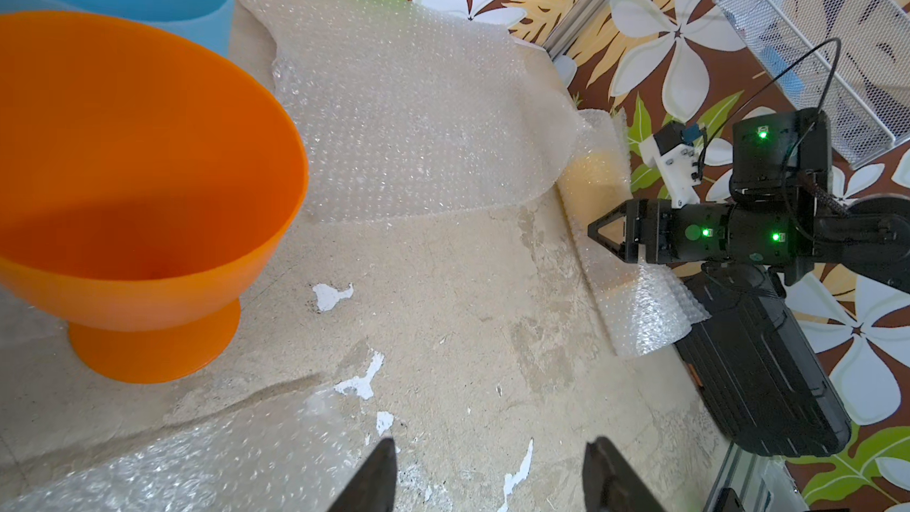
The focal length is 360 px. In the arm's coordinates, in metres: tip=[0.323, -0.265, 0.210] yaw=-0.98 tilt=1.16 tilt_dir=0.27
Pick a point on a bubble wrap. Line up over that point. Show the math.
Bubble wrap: pixel (204, 506)
Where the gripper would land: (313, 490)
Offset right in the picture ≈ -0.054 m
Offset up in the picture ≈ -0.008 m
Picture right, in the arm's axes = (cos(yaw), sin(yaw)) = (cos(-0.98), sin(-0.98)) = (0.557, -0.830)
Picture up, in the arm's axes = (-sin(yaw), cos(yaw)) = (0.830, 0.557)
Move = offset right · picture right + offset up · picture up = -0.054 · (0.557, -0.830) + (-0.008) · (0.830, 0.557) = (-0.037, 0.040) m
Target = tip + move = (0.323, -0.265) + (-0.037, 0.040) = (0.286, -0.225) m
Length of the move = √((-0.037)² + 0.040²) = 0.054 m
Lined up before the move (within 0.02 m)? 0.054 ≥ 0.02, so no
